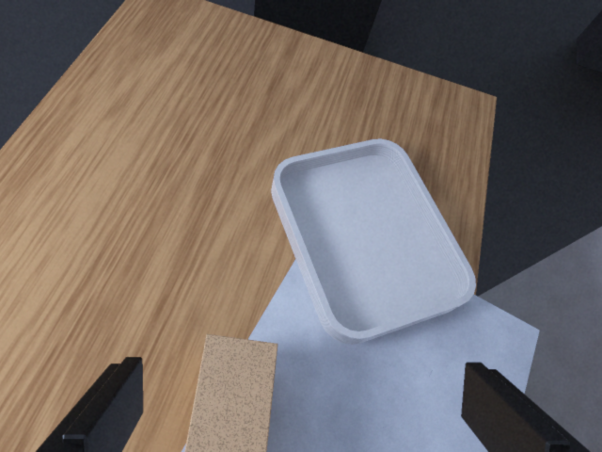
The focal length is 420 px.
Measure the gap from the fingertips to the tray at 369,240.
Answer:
About 35.2 centimetres.
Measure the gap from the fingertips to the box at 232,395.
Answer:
About 21.3 centimetres.
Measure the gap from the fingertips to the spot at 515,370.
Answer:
About 38.5 centimetres.
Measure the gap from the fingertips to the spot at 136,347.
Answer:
About 30.4 centimetres.
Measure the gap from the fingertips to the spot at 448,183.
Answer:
About 45.0 centimetres.
